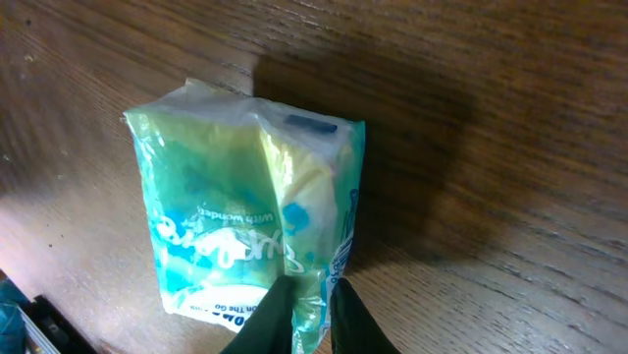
Q: Give the lateral move that would center the gripper on the barcode at <344, 245>. In cm, please. Tell me briefly.
A: Probably 0.9 centimeters to the right.
Q: How far from the camera would you say the barcode at <344, 245> is in cm? Tell me briefly.
A: Roughly 8.0 centimeters from the viewpoint.
Q: On the wrist camera, does the arm need to shift up or down to be pointed dead at the barcode at <344, 245>? Tell me briefly.
A: Up, in the image.
